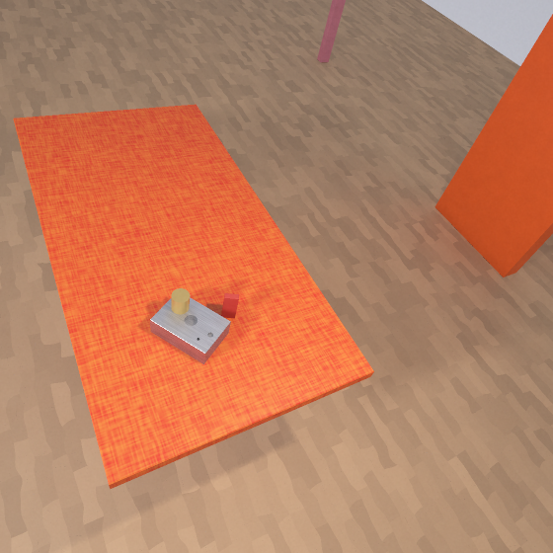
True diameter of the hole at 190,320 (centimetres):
3
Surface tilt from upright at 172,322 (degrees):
90
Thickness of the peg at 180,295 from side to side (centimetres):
4
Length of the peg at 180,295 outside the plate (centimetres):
4
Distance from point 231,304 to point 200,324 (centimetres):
8
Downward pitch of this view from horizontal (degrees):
48
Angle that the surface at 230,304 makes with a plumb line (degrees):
0
